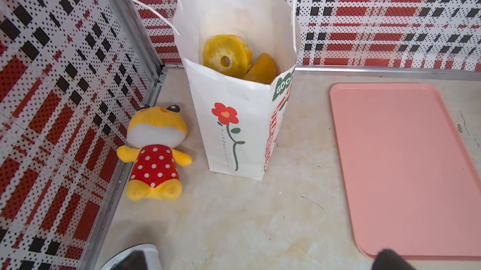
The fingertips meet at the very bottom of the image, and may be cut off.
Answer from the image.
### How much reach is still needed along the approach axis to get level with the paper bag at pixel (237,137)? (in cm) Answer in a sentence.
In the gripper's forward direction, the gap from the tips to the paper bag at pixel (237,137) measures 25.5cm.

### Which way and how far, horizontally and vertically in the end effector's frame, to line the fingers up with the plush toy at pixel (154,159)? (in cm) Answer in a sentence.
In gripper coordinates, pointing the fingers straight at the plush toy at pixel (154,159) calls for a shift of 19.9cm left and 15.7cm down.

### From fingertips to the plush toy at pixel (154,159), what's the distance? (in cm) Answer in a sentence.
The gap between the jaw tips and the plush toy at pixel (154,159) is about 40.6cm.

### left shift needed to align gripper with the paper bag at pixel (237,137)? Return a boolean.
true

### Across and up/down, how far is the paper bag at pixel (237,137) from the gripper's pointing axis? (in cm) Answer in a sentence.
To line the gripper up with the paper bag at pixel (237,137) in its own frame, it should move 3.4cm left and 8.1cm down.

